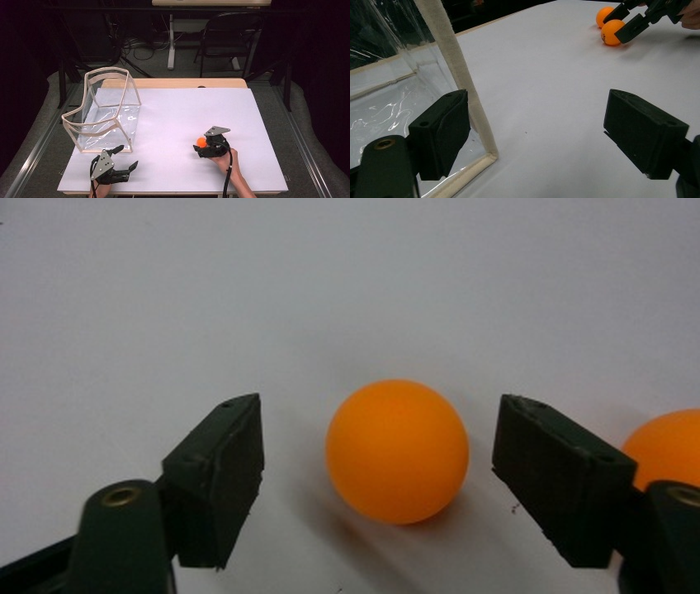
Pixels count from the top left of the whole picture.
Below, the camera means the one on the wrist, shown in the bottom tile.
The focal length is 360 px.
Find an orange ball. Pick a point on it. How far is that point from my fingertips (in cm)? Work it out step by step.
Where the fingertips would meet: pixel (377, 416), depth: about 11.2 cm
Orange ball: pixel (398, 449), depth: about 8.6 cm
Forward = object depth - fingertip depth = 8.6 - 11.2 = -2.6 cm
Right of the fingertips: about 0.3 cm
Down from the fingertips: about 0.6 cm
Distance = sqrt(forward^2 + right^2 + down^2) = sqrt((-2.6)^2 + 0.3^2 + 0.6^2) = 2.7 cm
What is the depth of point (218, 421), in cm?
7.7
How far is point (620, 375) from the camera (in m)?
0.137
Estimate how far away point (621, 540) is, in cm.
6.4
